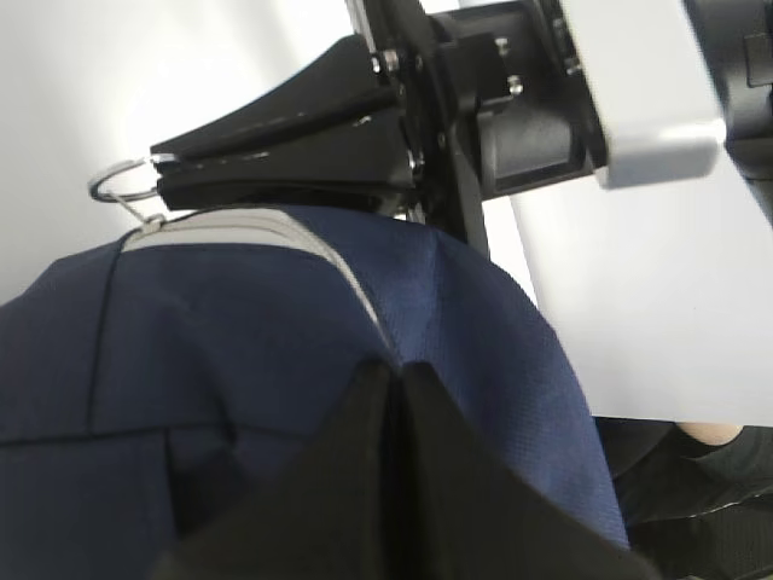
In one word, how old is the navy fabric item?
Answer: Unknown
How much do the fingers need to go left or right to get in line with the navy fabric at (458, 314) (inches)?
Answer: 0.5 inches to the right
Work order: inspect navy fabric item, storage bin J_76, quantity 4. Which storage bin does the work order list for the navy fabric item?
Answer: Bin J_76
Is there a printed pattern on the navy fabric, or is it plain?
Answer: The navy fabric is plain, with no printed pattern on it.
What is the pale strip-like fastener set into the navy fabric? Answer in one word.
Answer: Zipper
